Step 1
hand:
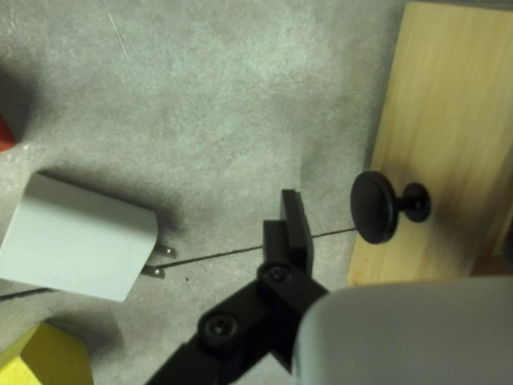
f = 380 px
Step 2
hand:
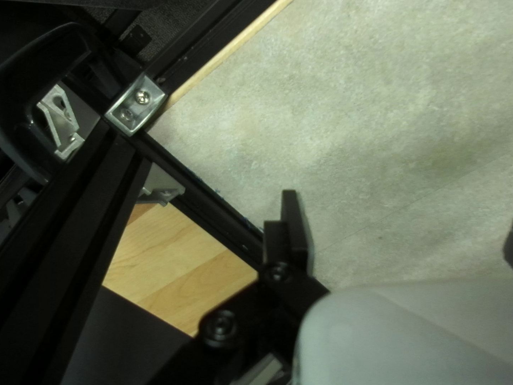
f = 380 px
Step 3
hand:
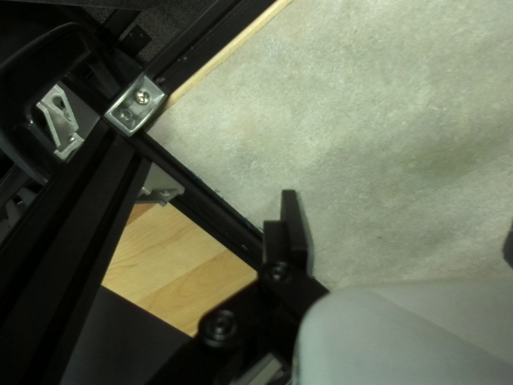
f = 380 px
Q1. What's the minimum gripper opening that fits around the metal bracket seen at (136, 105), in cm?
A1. about 2.0 centimeters

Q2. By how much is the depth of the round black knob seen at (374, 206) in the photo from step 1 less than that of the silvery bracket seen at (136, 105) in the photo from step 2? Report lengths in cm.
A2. 6.6 centimeters

